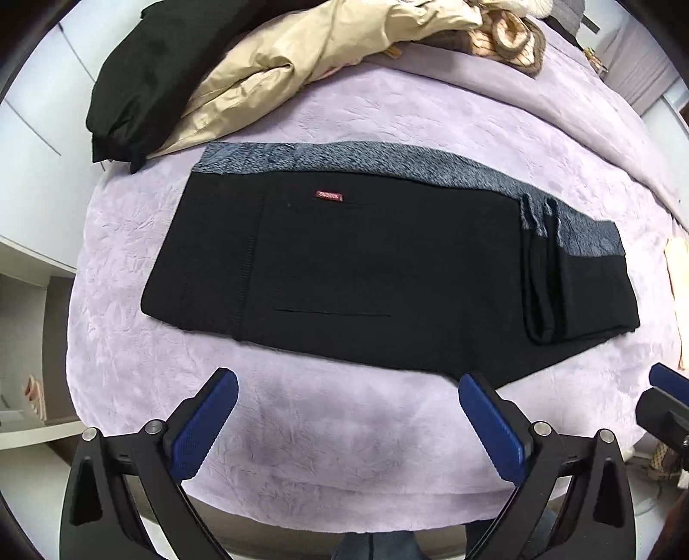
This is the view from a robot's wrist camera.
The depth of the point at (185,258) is 19 cm.
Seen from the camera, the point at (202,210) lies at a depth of 20 cm.
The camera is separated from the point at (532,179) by 23 cm.
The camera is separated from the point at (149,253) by 20 cm.
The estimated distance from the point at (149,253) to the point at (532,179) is 42 cm.
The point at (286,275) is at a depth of 19 cm.
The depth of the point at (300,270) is 19 cm.
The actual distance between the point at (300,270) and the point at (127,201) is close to 23 cm.
